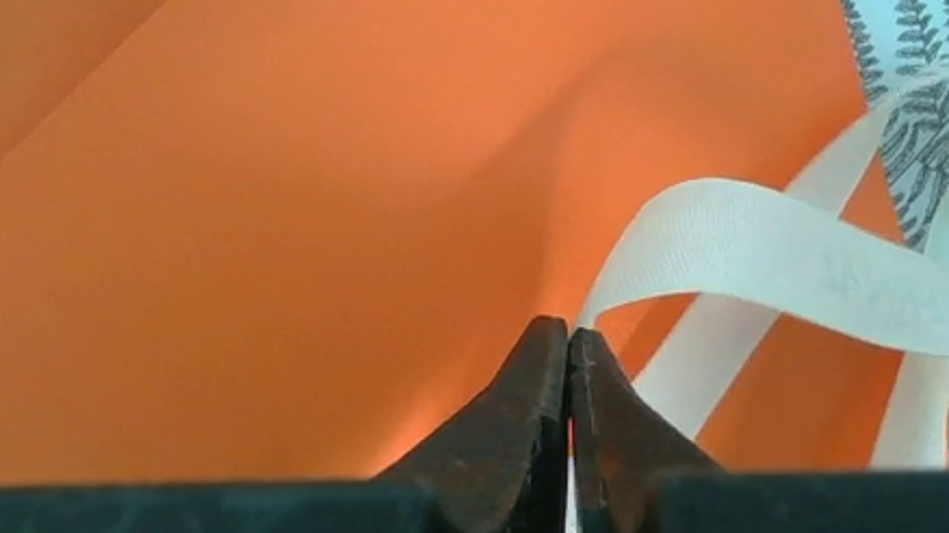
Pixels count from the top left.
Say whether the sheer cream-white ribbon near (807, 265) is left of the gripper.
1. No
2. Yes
1.
